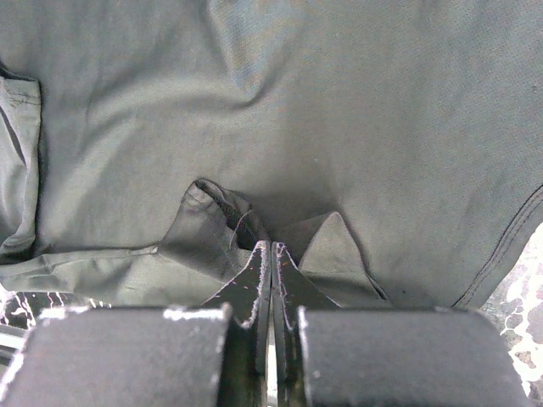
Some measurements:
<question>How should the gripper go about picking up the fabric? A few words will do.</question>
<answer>Gently pinch a raised fold and lift.</answer>
<question>Between the cloth at (339, 111) and the spot at pixel (31, 234), which is nearer the lens?</question>
<answer>The cloth at (339, 111).</answer>
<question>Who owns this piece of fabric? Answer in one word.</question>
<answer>Unknown</answer>
<question>From the cloth at (339, 111), how far is the spot at pixel (166, 23) in metres?</question>
<answer>0.132 m.</answer>
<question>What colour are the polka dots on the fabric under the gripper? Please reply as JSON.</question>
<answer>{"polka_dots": false, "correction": "The fabric has no polka dots; it is plain grey."}</answer>
